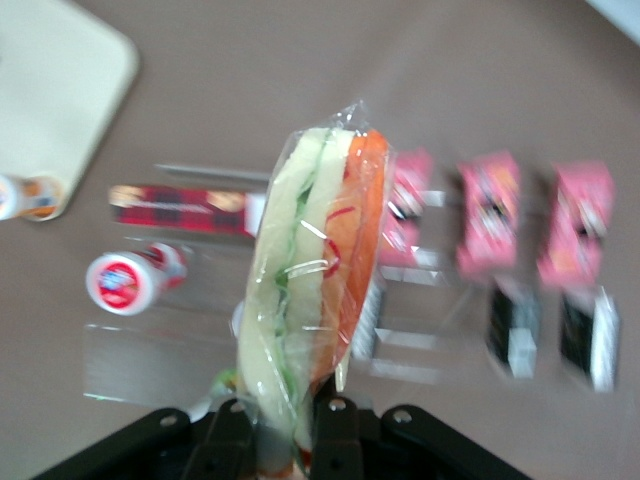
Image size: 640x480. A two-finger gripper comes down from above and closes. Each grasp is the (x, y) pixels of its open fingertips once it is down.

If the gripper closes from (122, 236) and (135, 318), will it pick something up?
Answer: Yes

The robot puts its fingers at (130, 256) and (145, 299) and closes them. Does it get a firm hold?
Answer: No

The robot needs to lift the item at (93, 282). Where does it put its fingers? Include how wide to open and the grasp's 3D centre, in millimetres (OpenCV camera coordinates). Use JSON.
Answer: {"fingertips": [[121, 240], [154, 315]], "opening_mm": 80, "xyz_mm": [-181, 36, 373]}

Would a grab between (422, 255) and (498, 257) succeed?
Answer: No

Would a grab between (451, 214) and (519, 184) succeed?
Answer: Yes

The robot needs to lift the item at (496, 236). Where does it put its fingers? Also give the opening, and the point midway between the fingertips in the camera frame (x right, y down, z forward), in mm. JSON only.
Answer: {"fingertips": [[449, 213], [517, 220]], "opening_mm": 79, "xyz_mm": [185, -27, 447]}

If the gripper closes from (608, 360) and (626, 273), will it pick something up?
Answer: No

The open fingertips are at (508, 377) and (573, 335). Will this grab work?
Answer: No

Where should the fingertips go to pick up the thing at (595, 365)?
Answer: [[552, 359], [622, 319]]

